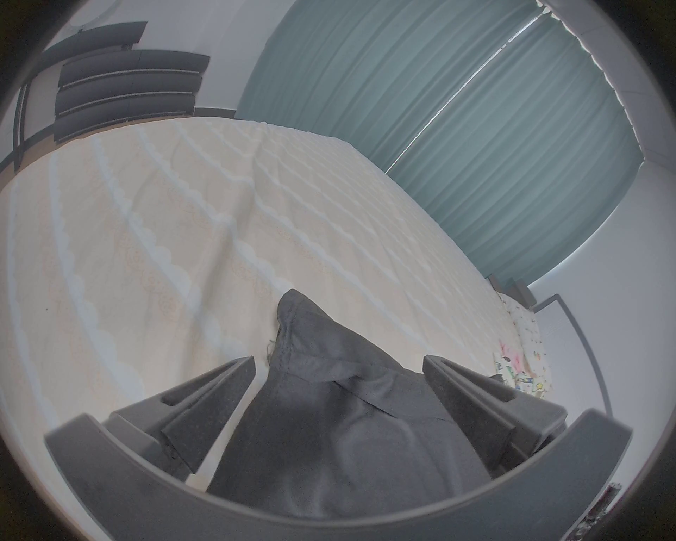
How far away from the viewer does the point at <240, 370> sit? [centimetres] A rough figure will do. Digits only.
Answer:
8
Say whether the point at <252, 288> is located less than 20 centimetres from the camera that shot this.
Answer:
Yes.
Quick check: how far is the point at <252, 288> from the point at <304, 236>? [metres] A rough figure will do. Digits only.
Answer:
0.11
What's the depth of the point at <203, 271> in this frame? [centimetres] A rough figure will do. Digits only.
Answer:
13
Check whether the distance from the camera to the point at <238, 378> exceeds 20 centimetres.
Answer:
No.
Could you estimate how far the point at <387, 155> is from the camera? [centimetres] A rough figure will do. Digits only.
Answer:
123
